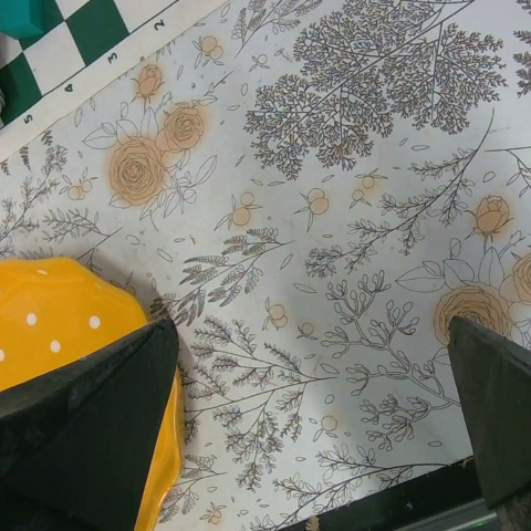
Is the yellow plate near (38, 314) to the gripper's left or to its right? Left.
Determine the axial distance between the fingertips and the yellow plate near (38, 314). 9.3 centimeters.
